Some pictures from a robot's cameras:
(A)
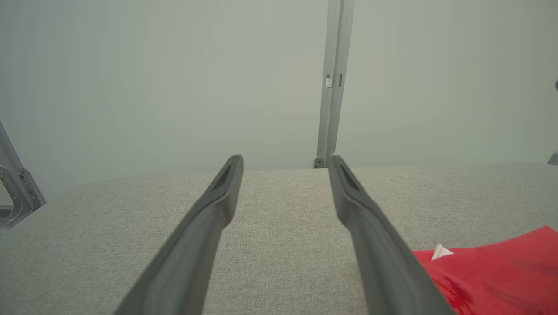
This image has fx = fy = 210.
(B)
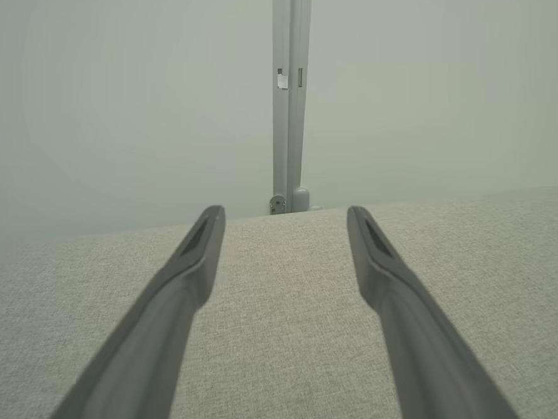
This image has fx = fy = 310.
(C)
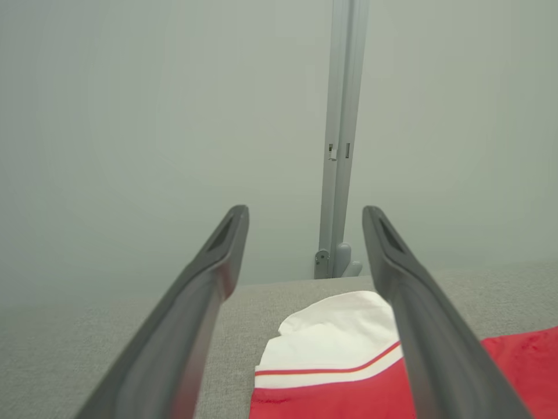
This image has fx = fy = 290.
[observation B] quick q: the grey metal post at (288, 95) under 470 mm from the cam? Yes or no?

no

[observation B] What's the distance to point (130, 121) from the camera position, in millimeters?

The distance between the camera and point (130, 121) comes out to 543 mm.

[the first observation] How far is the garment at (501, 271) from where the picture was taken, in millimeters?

Measured from the camera, the garment at (501, 271) is 148 mm away.

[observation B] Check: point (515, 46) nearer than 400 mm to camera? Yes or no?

no

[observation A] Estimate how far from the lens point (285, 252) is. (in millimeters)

Point (285, 252) sits 227 mm from the camera.

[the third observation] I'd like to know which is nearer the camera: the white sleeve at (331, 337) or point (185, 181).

Of the white sleeve at (331, 337) and point (185, 181), the shallower in depth is the white sleeve at (331, 337).

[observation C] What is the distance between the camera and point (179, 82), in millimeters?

Point (179, 82) appears at a camera distance of 526 mm.

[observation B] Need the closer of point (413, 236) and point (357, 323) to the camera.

Comparing how far point (413, 236) and point (357, 323) are from the camera, the nearer is point (357, 323).

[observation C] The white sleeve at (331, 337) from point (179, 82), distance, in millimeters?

From the white sleeve at (331, 337) to point (179, 82) it is 500 mm.

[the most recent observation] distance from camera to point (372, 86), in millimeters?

Point (372, 86) appears at a camera distance of 572 mm.

